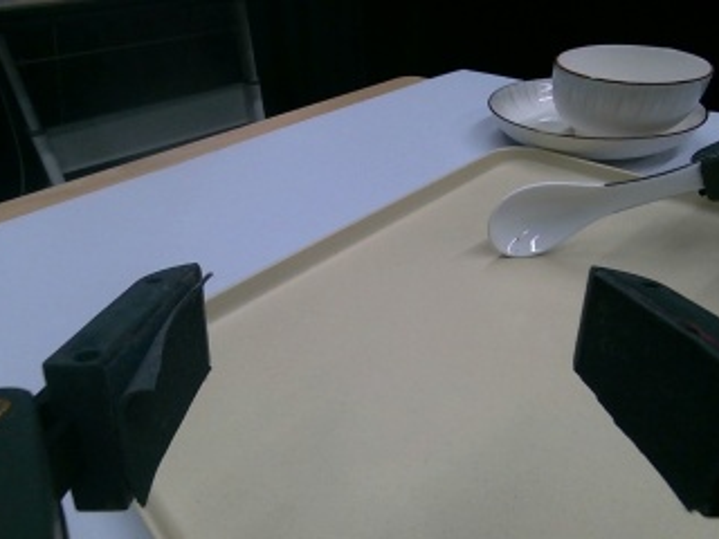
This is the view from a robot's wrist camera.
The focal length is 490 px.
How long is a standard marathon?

About 42.2 kilometres

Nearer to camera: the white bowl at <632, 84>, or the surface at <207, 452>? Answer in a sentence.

The nearer one is the surface at <207, 452>.

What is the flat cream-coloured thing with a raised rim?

It is a tray.

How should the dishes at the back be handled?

Gently, as they may chip or break.

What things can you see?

I can see a white bowl on a saucer, a white spoon, a cream tray and a pale tabletop.

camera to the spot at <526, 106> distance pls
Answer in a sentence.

The depth is 479 millimeters.

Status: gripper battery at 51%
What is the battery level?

51%

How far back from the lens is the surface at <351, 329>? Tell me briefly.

Looks like 257 millimeters.

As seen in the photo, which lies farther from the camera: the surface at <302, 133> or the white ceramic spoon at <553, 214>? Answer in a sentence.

That would be the surface at <302, 133>.

